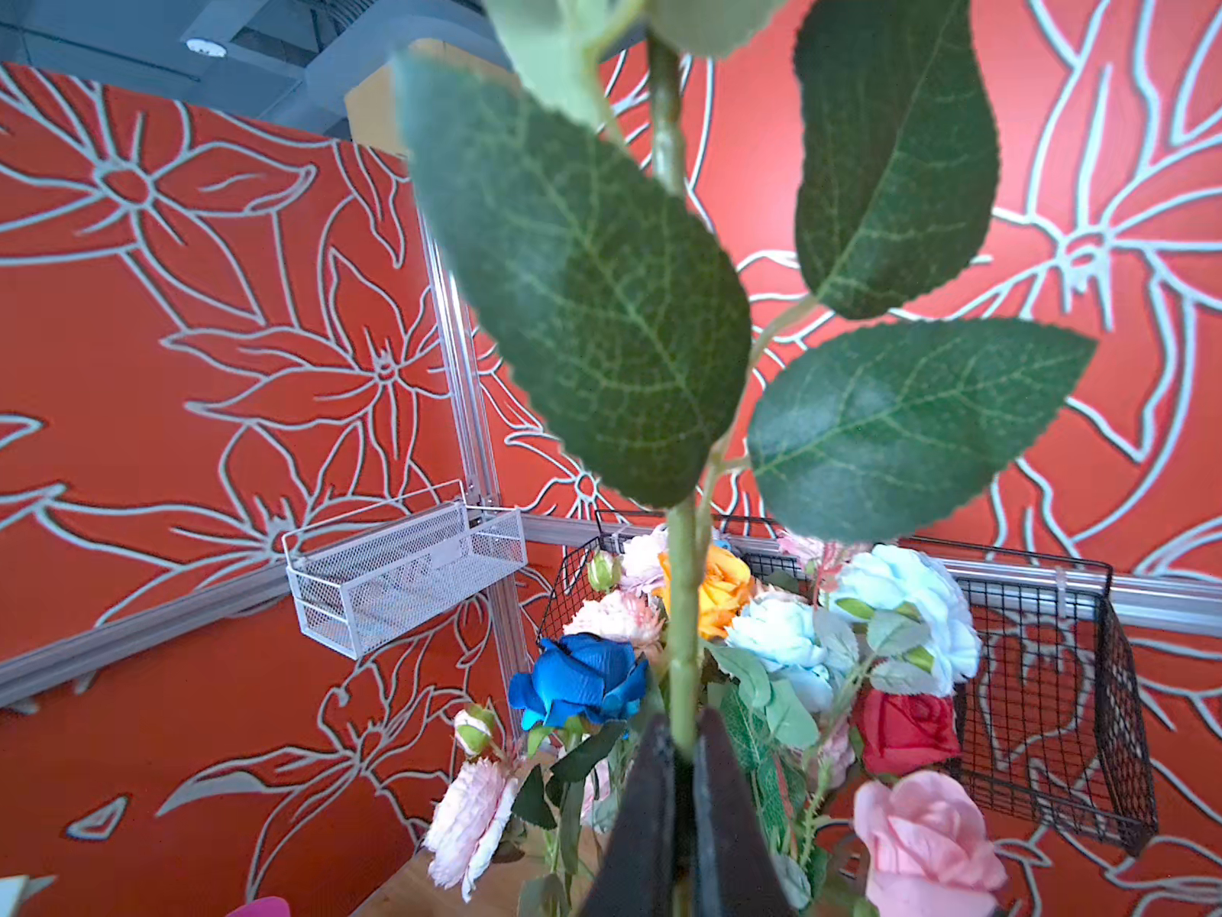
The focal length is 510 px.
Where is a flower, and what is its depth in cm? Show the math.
Location: (938, 870)
Opposite edges: (871, 860), (987, 837)
Apparent size = sqrt((987 - 871)**2 + (860 - 837)**2) = 118 px
True size ~ 4.6 cm
Depth = focal length * true size / apparent size = 510 * 4.6 / 118 = 19.9 cm
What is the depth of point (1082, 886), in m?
0.505
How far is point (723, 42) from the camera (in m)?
0.074
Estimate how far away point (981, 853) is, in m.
0.196
